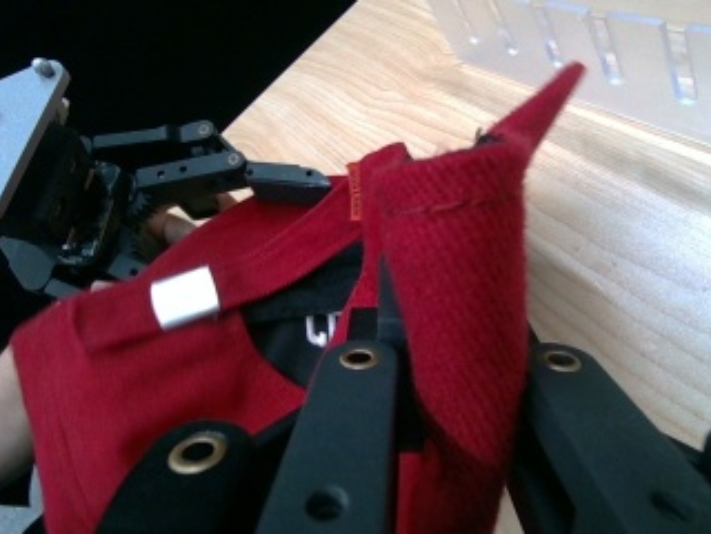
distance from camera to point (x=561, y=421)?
2.3 inches
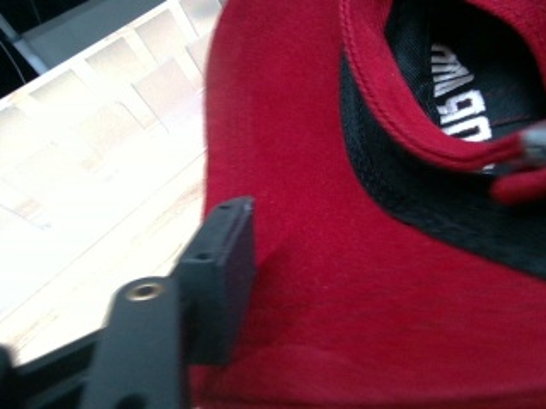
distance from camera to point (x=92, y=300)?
8.4 inches
